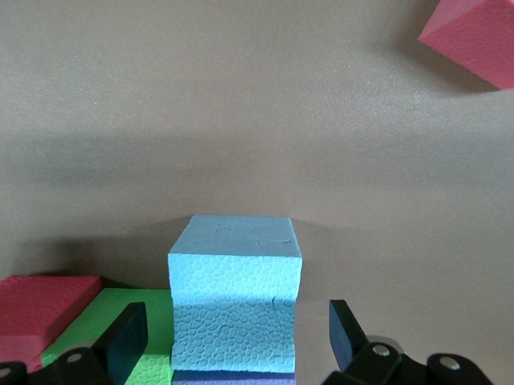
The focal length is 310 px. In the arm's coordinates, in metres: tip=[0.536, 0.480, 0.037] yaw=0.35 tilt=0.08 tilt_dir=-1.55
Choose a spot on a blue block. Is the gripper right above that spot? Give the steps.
Blue block: at (235, 297)
Where the gripper would land: (238, 306)
Gap right in the image ≈ 0.001 m
Gap up in the image ≈ 0.018 m
Image right, in the arm's axes = (cos(yaw), sin(yaw)) = (cos(0.35), sin(0.35)) = (0.939, 0.343)
Image up, in the arm's axes = (-sin(yaw), cos(yaw)) = (-0.343, 0.939)
Move = gap right × image right + gap up × image up = 0.001 × (0.939, 0.343) + 0.018 × (-0.343, 0.939) = (-0.005, 0.017) m
Target = tip + move = (0.536, 0.480) + (-0.005, 0.017) = (0.531, 0.497) m
Distance to move = √((-0.005)² + 0.017²) = 0.018 m
Lined up (within 0.02 m)? 0.018 < 0.02, so yes
